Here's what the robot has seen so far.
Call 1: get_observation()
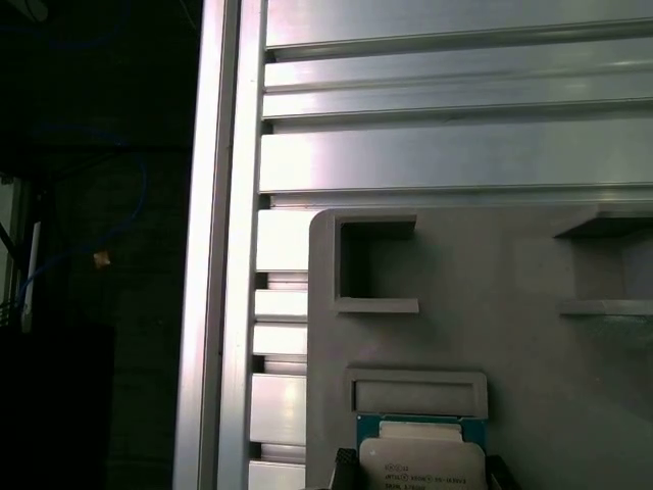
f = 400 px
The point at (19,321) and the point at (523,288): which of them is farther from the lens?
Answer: The point at (19,321).
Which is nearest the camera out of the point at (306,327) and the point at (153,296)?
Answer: The point at (306,327).
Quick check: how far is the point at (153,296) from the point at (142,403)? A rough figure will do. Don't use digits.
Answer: Twenty-seven centimetres.
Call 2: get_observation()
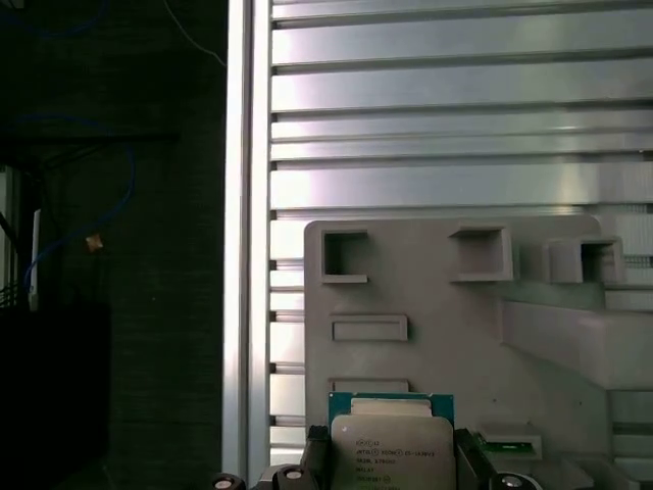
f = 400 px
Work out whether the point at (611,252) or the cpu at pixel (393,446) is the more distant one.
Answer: The point at (611,252).
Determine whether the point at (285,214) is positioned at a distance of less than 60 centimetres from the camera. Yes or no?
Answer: Yes.
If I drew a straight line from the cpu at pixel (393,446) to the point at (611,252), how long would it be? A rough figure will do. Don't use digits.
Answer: Twenty-two centimetres.
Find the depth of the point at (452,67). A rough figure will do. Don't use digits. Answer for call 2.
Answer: Thirty-one centimetres.
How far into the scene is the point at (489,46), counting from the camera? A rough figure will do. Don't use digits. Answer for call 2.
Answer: Thirty-one centimetres.
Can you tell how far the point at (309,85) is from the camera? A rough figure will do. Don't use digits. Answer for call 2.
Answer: Thirty-two centimetres.
